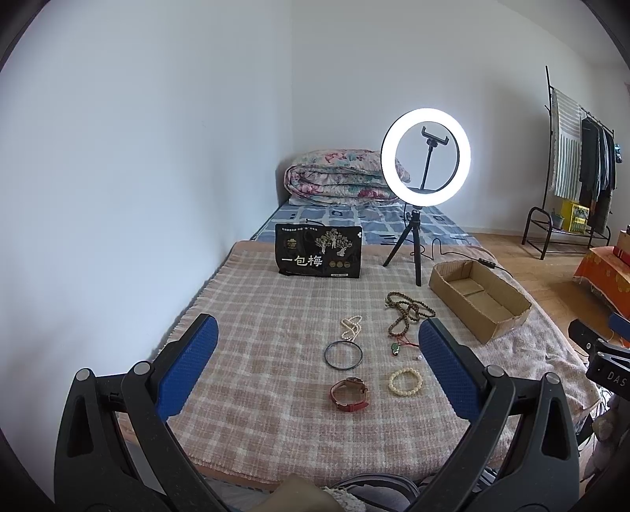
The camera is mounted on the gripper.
what is distance between the folded quilt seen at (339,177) and the black printed bag seen at (319,256)
Tell me briefly. -> The distance is about 84.2 cm.
what is distance between the red leather watch seen at (349,394) and the checked blanket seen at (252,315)
Tell me briefly. -> The distance is about 27.8 cm.
How long is the black printed bag in reality? Tell me briefly. -> About 23.5 cm, I think.
How far does the red leather watch lie from the point of view of this shot? Tell me briefly. -> Approximately 34.1 cm.
Can the hand, opened 6.7 cm, get around the black printed bag? Answer yes or no. -> no
Identify the one closer to the camera: the folded quilt or the checked blanket. Tell me briefly. -> I'd say the checked blanket.
